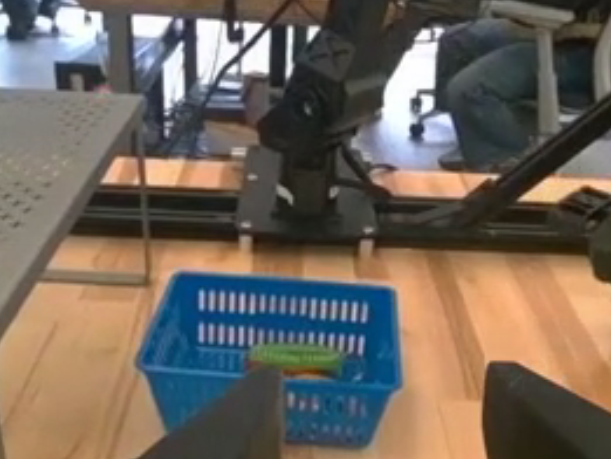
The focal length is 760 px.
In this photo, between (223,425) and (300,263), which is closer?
(223,425)

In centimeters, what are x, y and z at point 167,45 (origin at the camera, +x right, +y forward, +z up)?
(-47.2, 264.4, 62.8)

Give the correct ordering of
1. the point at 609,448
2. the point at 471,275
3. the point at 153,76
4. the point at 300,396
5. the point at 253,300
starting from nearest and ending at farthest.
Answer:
1. the point at 609,448
2. the point at 300,396
3. the point at 253,300
4. the point at 471,275
5. the point at 153,76

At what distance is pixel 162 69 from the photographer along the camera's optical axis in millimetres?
2596

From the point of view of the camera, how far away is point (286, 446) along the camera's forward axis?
45.8cm

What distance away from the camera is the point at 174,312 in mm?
506

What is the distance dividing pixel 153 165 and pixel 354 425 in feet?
1.522

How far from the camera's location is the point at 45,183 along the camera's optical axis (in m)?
0.407

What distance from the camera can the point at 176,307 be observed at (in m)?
0.513

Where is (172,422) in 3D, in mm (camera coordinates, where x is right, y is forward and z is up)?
(-79, 449, -115)

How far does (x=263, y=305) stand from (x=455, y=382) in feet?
0.471

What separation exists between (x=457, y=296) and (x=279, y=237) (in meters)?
0.165

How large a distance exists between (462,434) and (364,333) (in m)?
0.098

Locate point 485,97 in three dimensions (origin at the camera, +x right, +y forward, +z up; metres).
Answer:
(0.485, 2.045, 0.354)

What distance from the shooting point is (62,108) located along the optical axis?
1.699ft

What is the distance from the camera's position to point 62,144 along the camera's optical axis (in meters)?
0.461

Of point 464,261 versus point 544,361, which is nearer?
point 544,361

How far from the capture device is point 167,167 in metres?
0.818

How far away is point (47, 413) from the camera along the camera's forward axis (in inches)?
18.63

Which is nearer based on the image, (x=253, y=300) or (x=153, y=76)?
(x=253, y=300)

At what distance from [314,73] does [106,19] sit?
144.2 centimetres

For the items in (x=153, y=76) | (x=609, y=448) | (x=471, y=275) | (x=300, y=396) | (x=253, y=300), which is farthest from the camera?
(x=153, y=76)

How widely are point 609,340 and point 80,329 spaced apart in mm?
401
